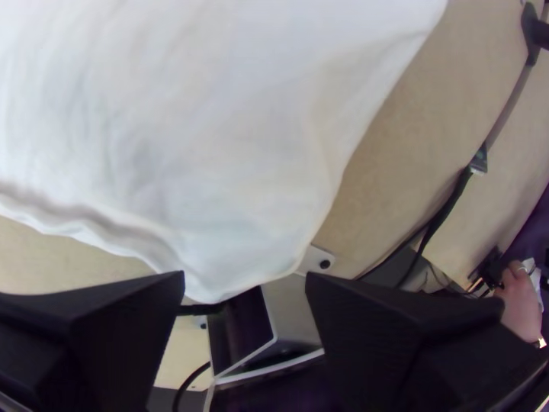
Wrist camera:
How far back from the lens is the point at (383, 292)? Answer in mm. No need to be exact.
69 mm

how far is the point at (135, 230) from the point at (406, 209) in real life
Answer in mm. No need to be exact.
177 mm

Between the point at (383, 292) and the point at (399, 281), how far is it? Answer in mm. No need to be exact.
198 mm

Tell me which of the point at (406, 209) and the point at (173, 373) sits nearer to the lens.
The point at (406, 209)

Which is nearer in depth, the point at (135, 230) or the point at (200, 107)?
The point at (200, 107)

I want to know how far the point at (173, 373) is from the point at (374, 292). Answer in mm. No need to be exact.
310 mm

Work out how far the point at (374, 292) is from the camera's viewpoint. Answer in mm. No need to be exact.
70 mm

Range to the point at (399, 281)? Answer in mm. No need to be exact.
236 mm

